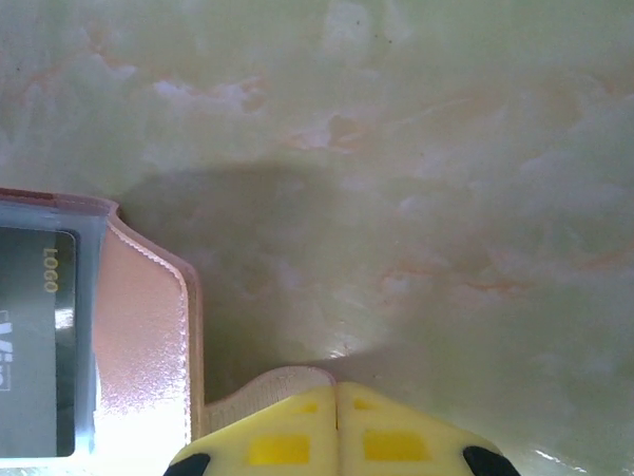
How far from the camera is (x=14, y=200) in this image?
135 millimetres

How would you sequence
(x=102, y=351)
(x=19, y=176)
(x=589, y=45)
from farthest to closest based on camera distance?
(x=19, y=176) > (x=102, y=351) > (x=589, y=45)

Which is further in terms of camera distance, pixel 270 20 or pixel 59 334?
pixel 59 334

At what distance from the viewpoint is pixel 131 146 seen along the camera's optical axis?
138 mm

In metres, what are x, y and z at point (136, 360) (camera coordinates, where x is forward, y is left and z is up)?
(0.123, 0.054, -0.037)

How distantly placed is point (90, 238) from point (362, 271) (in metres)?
0.095

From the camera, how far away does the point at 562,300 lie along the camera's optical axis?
8.9 centimetres

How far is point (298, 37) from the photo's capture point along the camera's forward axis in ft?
0.360

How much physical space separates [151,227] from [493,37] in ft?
0.372

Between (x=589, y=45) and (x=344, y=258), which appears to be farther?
(x=344, y=258)

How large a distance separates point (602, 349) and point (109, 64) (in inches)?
6.47

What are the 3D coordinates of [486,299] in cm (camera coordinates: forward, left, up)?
(9.5, -4.0, -1.4)

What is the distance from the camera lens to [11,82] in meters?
0.162

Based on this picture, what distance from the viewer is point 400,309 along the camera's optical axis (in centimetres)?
10.4

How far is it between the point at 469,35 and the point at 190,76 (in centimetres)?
8.1

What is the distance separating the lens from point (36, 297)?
0.141m

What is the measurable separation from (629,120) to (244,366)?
0.116 meters

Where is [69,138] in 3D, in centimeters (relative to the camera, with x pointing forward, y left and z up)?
(15.1, 9.0, 3.6)

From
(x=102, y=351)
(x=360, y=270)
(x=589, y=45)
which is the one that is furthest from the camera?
(x=102, y=351)

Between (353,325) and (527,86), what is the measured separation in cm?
7.1

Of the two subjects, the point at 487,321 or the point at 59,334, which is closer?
the point at 487,321

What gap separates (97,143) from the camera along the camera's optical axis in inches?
5.72

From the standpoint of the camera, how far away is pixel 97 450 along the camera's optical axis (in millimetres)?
148
